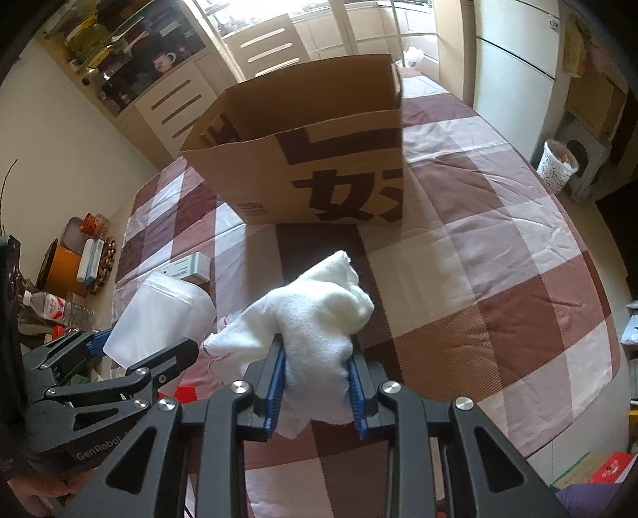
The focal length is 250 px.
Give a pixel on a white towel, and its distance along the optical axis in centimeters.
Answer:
[319, 319], 9.6 centimeters

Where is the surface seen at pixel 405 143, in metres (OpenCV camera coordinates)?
(0.147, -0.213, 0.333)

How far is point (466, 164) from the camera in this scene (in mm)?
288

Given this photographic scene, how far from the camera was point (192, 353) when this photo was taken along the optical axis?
0.14 metres

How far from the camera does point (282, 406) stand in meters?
0.11

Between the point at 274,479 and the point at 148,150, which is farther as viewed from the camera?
the point at 148,150

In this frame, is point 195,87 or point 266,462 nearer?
point 266,462

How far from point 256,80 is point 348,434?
0.44m

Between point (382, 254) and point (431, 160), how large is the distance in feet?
0.58

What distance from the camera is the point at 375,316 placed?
258 millimetres

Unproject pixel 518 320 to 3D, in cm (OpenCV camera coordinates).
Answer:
(23.2, 5.0, 20.1)

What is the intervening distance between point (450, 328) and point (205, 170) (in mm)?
317

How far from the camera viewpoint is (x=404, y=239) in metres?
0.28

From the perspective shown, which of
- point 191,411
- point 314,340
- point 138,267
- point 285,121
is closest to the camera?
point 191,411

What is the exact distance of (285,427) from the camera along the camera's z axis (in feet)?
0.36

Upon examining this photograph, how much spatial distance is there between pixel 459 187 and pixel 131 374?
390mm

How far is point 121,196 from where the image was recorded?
87.0 centimetres

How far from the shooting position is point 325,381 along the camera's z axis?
0.297ft
